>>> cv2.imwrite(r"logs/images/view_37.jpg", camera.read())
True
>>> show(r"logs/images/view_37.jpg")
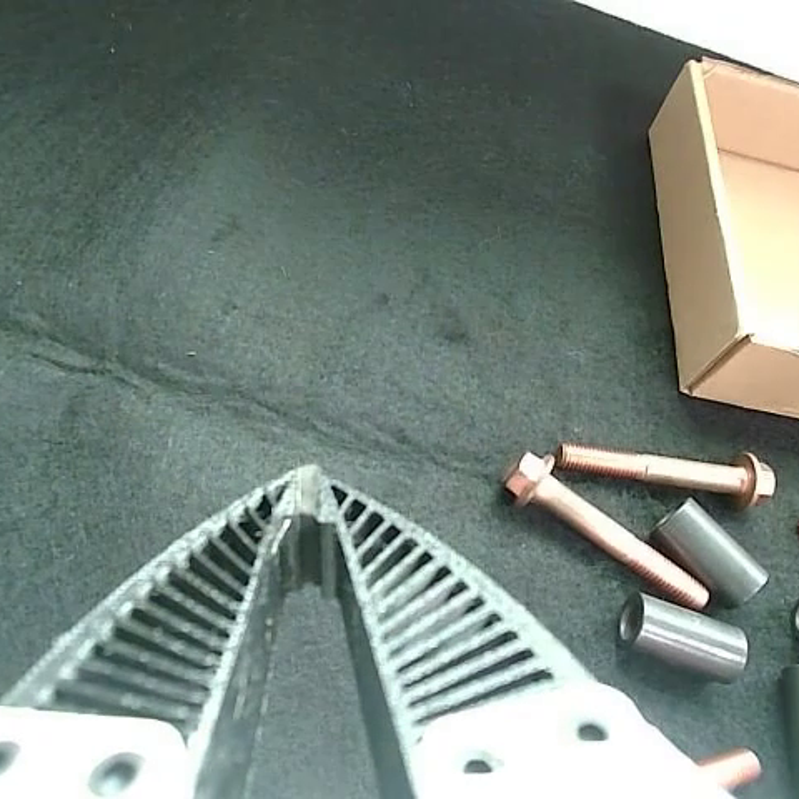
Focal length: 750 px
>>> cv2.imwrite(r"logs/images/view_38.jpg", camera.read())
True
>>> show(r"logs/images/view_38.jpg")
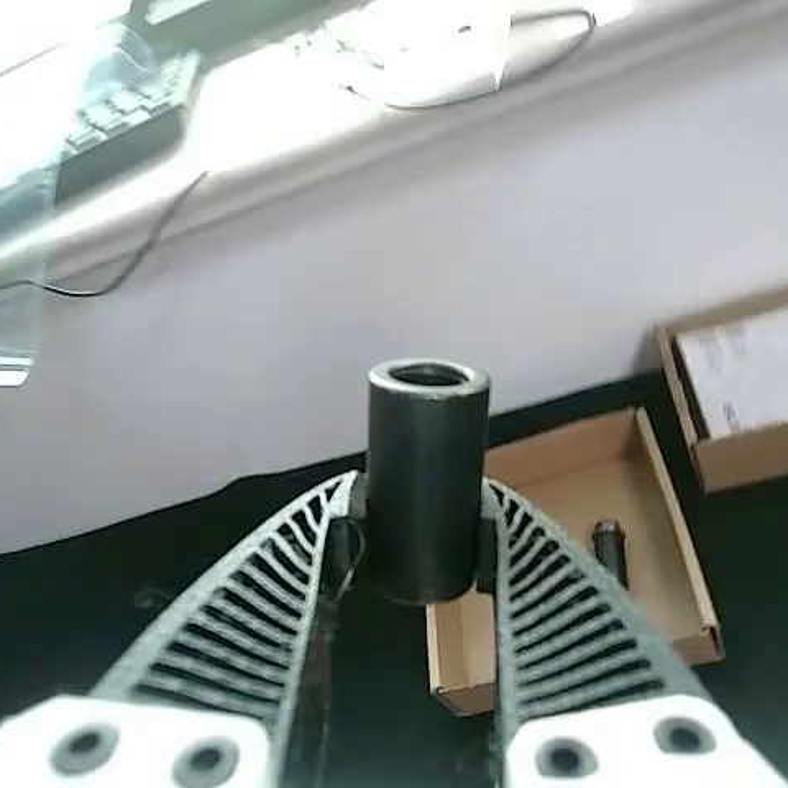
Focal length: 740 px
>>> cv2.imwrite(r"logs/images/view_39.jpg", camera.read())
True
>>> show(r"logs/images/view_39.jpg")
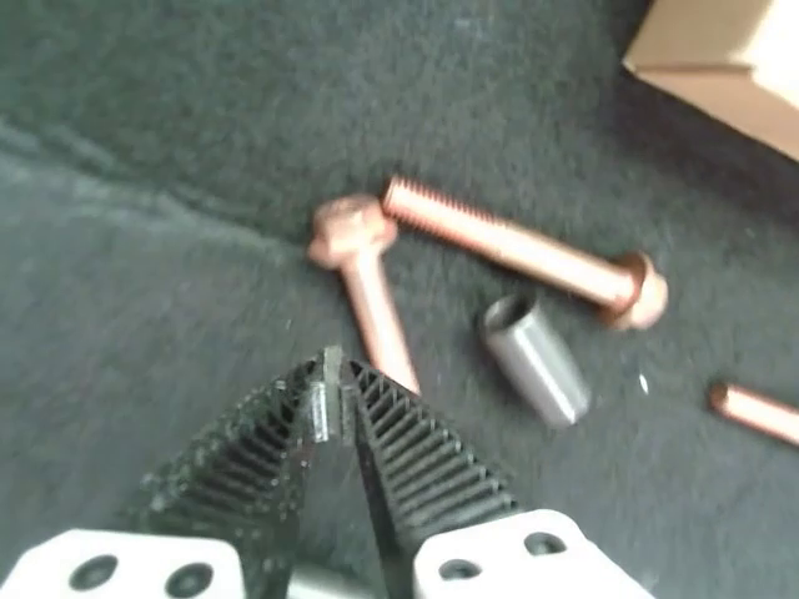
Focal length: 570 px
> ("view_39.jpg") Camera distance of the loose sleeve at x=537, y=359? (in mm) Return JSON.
{"answer_mm": 128}
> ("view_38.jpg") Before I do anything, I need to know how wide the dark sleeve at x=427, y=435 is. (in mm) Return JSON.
{"answer_mm": 20}
